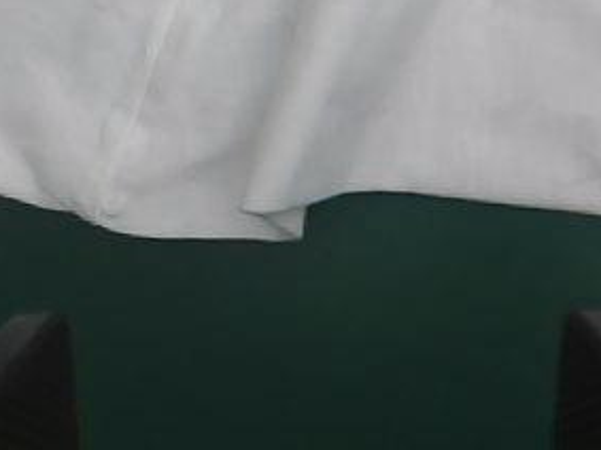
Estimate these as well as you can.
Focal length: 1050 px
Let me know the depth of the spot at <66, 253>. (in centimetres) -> The spot at <66, 253> sits about 24.7 centimetres away.
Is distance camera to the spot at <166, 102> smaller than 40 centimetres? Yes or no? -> Yes.
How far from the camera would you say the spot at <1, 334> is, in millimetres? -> That's 114 millimetres.
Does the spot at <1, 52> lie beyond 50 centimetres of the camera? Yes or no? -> No.
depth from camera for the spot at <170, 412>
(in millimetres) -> Depth: 253 millimetres.
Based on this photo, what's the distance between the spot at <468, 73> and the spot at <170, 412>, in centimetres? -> About 10.6 centimetres.
